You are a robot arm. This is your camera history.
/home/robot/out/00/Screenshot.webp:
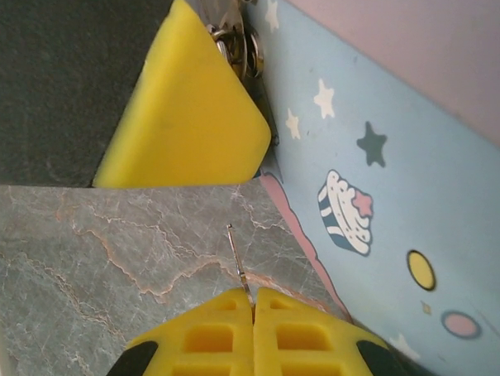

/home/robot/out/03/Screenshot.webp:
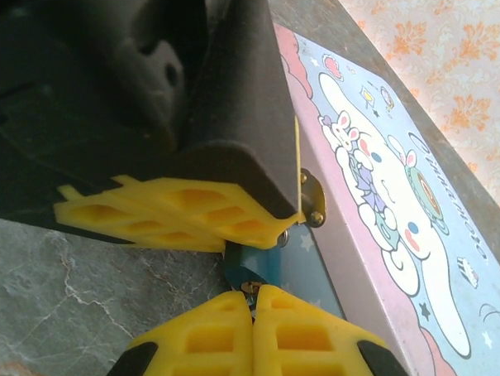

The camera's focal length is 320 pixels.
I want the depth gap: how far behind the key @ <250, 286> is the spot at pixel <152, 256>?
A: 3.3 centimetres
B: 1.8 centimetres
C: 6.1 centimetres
C: 6.1 centimetres
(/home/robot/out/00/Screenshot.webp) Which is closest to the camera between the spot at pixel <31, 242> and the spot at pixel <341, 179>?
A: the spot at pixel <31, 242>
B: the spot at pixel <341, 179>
B: the spot at pixel <341, 179>
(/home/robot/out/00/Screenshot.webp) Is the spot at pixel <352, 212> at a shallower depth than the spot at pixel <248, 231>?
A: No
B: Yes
B: Yes
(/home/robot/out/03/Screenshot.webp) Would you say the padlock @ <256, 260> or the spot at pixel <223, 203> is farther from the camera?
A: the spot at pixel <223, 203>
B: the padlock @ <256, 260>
B: the padlock @ <256, 260>
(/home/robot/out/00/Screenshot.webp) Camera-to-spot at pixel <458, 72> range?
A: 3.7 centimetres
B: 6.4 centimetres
A: 3.7 centimetres
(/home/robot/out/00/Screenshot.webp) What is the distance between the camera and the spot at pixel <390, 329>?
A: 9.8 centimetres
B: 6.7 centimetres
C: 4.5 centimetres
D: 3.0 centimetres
B: 6.7 centimetres
